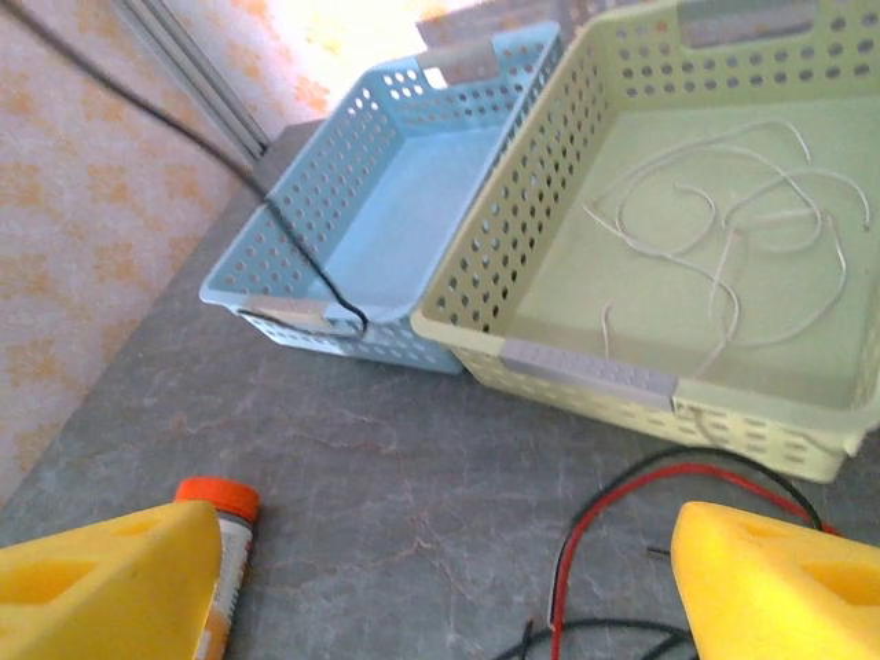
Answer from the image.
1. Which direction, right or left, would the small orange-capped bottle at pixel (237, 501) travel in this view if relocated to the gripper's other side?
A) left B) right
B
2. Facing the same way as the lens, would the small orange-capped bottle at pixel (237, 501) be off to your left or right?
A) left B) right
A
